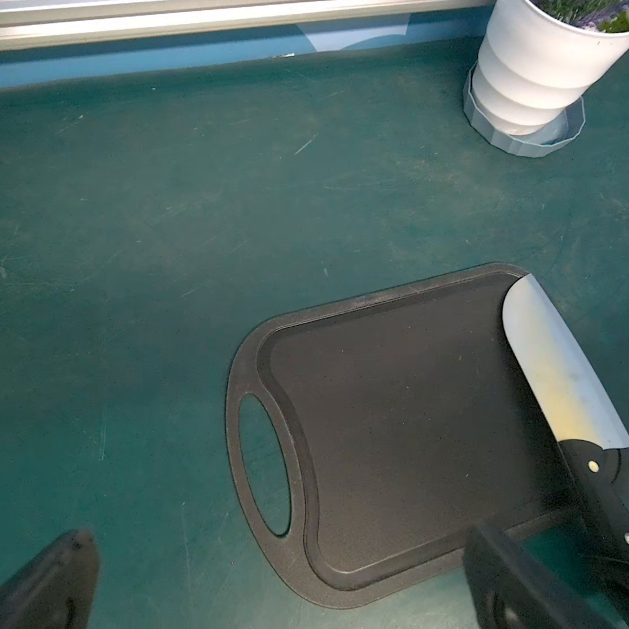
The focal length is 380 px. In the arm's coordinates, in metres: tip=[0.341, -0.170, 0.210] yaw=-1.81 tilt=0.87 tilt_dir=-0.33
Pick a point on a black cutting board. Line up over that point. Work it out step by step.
Black cutting board: pixel (386, 380)
Spot straight below the gripper: (254, 494)
Offset right in the image ≈ 0.104 m
Offset up in the image ≈ 0.078 m
Image right, in the arm's axes = (cos(yaw), sin(yaw)) = (cos(-1.81), sin(-1.81)) = (-0.237, -0.972)
Image up, in the arm's axes = (-sin(yaw), cos(yaw)) = (0.972, -0.237)
Move = offset right × image right + offset up × image up = 0.104 × (-0.237, -0.972) + 0.078 × (0.972, -0.237) = (0.051, -0.120) m
Target = tip + move = (0.341, -0.170) + (0.051, -0.120) = (0.392, -0.290) m
Length of the move = √(0.051² + (-0.120)²) = 0.130 m
Lined up before the move (within 0.02 m)? 0.130 ≥ 0.02, so no
